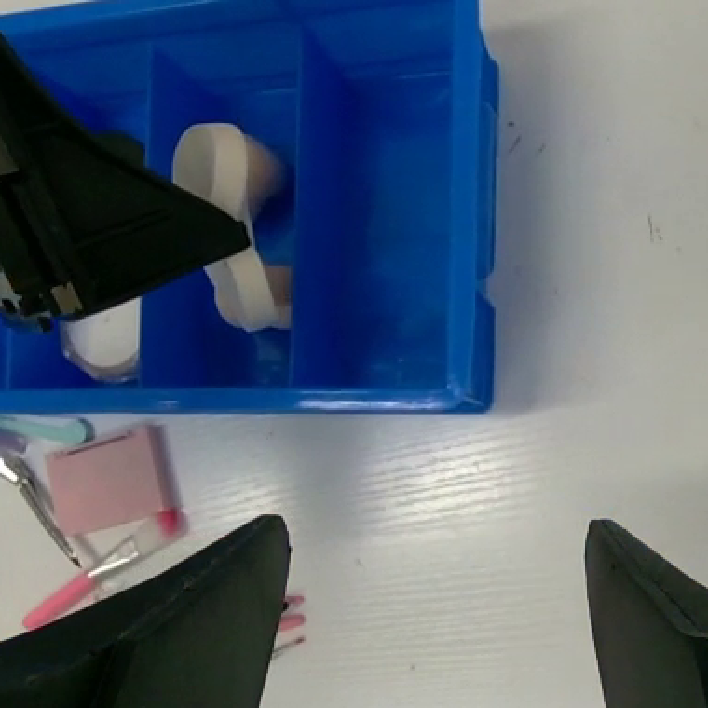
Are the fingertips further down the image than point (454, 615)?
No.

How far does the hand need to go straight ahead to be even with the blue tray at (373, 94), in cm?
About 32.3 cm, forward only.

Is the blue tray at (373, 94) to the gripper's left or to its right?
My answer: left.

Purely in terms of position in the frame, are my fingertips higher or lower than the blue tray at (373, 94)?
In the frame, the fingertips appear lower than the blue tray at (373, 94).

